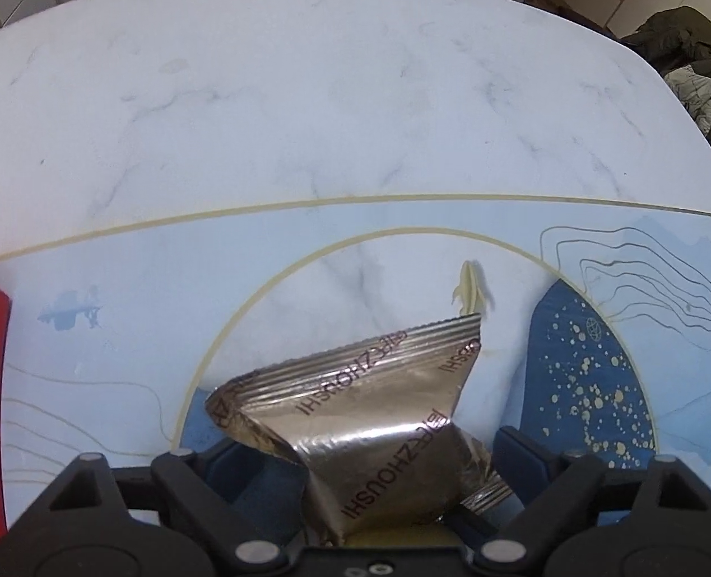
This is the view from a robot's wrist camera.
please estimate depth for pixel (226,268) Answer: Looks like 17.8 cm.
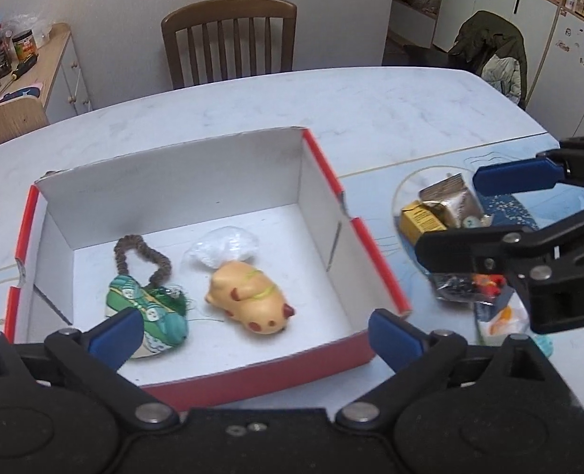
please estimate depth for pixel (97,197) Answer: Looks like 30.3 cm.
